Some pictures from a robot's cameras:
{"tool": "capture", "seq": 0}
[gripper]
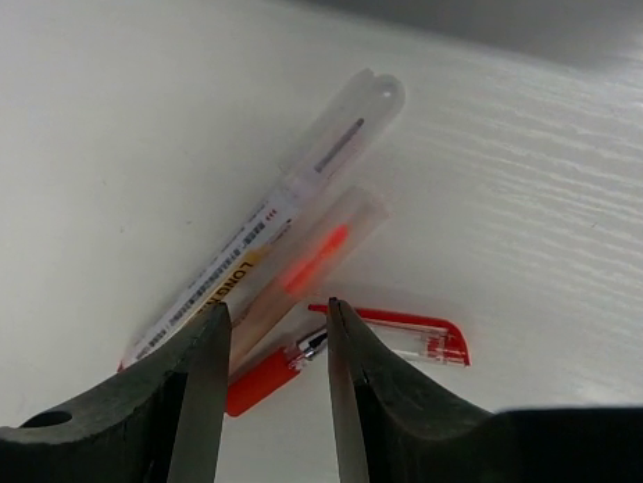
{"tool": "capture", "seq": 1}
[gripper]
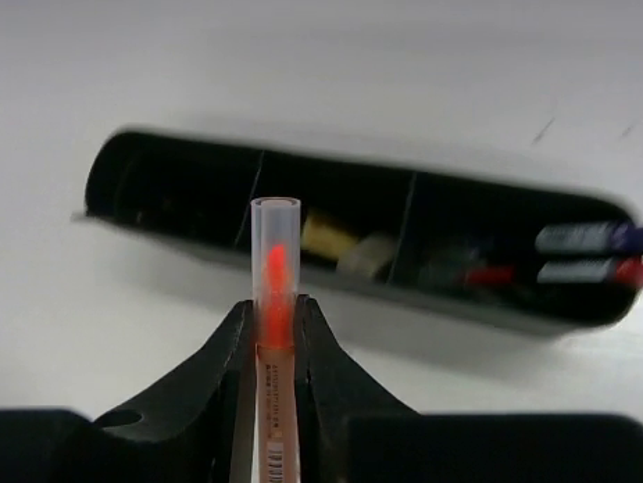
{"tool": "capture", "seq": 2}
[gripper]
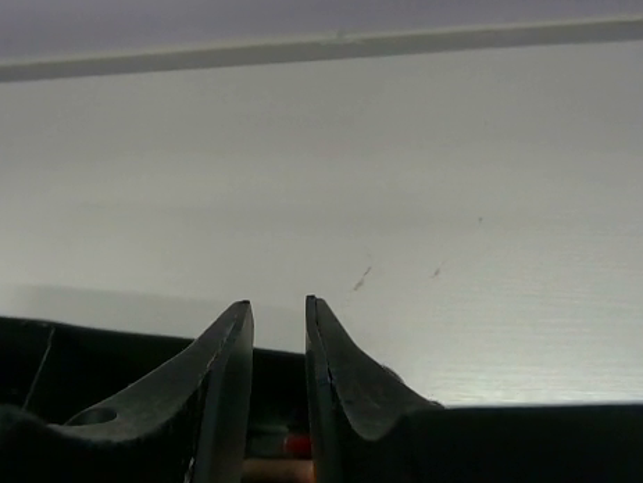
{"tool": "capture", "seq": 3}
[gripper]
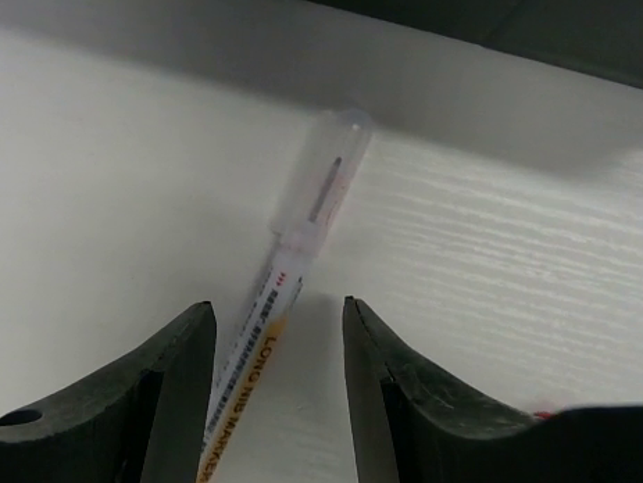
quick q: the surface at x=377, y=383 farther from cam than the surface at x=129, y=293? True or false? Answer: False.
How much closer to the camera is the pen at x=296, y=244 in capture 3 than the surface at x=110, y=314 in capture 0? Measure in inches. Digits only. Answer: 1.1
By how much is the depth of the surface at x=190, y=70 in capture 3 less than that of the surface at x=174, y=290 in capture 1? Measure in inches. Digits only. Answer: 7.0
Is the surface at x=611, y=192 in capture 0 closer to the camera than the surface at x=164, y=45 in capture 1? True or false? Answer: True.
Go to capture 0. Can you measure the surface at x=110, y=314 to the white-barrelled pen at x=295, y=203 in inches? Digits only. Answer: 3.2
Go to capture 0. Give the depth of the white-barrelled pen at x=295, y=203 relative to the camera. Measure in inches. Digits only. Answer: 6.7
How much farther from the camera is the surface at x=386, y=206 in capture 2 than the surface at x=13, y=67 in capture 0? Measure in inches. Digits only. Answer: 6.6
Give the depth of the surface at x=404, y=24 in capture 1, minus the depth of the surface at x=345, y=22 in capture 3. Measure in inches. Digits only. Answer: 7.7
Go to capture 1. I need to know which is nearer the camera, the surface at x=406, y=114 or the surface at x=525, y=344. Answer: surface at x=525, y=344
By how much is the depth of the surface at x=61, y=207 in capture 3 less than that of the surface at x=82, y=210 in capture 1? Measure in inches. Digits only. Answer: 8.1
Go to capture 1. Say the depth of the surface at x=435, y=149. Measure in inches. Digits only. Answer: 13.0
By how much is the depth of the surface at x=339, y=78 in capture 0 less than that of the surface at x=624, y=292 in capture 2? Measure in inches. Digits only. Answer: 5.4
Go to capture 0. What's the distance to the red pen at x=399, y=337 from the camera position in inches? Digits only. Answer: 6.8
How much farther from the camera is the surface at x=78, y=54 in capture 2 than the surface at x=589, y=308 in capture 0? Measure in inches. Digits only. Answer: 13.4
